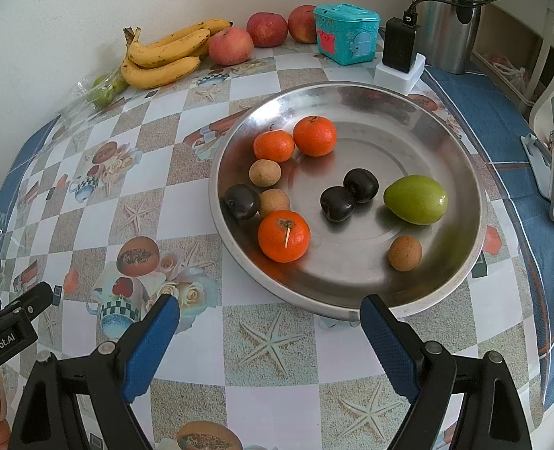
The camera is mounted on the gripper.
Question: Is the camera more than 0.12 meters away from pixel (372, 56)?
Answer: Yes

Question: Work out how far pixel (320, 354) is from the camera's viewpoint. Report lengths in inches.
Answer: Roughly 6.0 inches.

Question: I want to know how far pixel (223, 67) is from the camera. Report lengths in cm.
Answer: Roughly 34.2 centimeters.

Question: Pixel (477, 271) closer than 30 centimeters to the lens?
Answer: Yes

